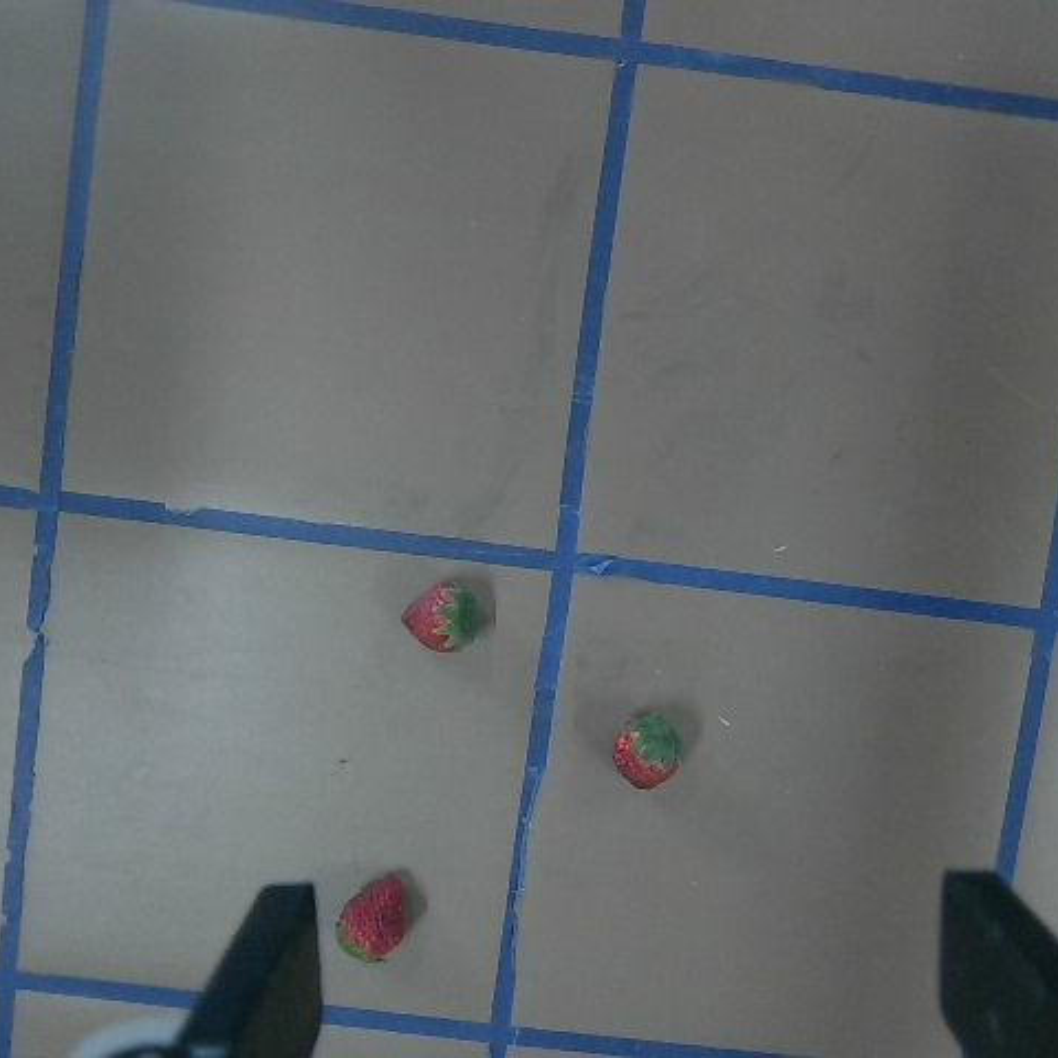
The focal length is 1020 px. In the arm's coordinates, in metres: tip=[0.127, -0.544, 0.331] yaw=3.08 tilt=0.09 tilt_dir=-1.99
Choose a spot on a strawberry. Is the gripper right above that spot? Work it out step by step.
Strawberry: at (646, 750)
Spot straight below the gripper: (557, 639)
Offset right in the picture: about 0.039 m
Offset up in the picture: about -0.048 m
Picture right, in the arm's axes = (cos(yaw), sin(yaw)) = (cos(3.08), sin(3.08)) = (-0.998, 0.062)
Picture up, in the arm's axes = (-sin(yaw), cos(yaw)) = (-0.062, -0.998)
Move = offset right * picture right + offset up * picture up = 0.039 * (-0.998, 0.062) + (-0.048) * (-0.062, -0.998) = (-0.036, 0.050) m
Target = tip + move = (0.127, -0.544) + (-0.036, 0.050) = (0.091, -0.494) m
Length of the move = sqrt((-0.036)^2 + 0.050^2) = 0.062 m
Lined up (within 0.02 m)? 0.062 >= 0.02, so no
